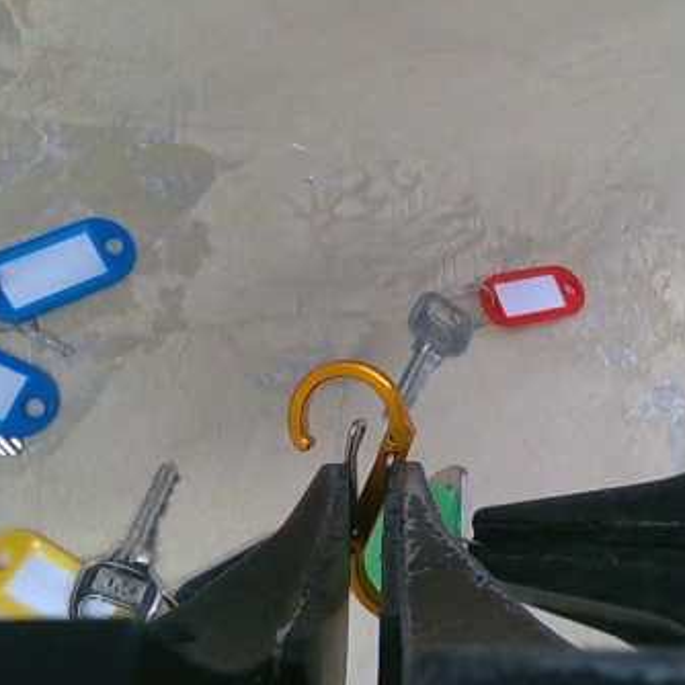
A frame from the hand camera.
The red tag at column 542, row 294 won't move. To reach it, does the yellow tag at column 23, row 575 go up or down in the image?
up
The red tag at column 542, row 294 is the destination. Which way should the yellow tag at column 23, row 575 be pushed: left or right?
right
Is the width of the red tag at column 542, row 294 small enough for fingers that open to 1.3 in? Return a boolean.
True
